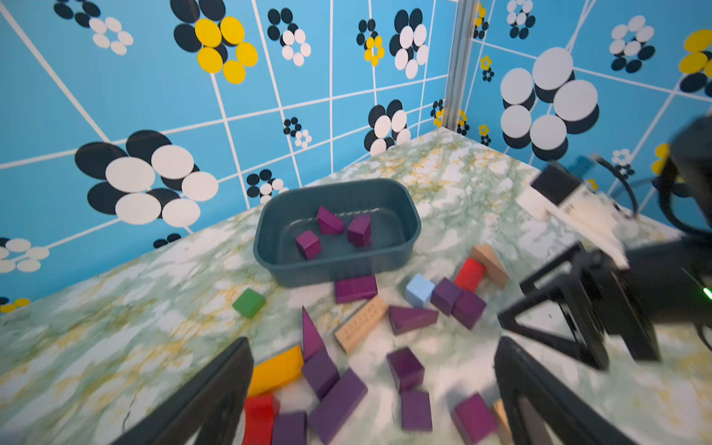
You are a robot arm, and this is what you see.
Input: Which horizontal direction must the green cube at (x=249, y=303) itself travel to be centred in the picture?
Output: Right
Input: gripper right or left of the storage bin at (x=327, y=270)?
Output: Right
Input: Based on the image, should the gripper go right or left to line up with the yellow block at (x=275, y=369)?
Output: Left
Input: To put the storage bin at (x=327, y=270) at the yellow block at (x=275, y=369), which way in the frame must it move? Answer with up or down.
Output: Down
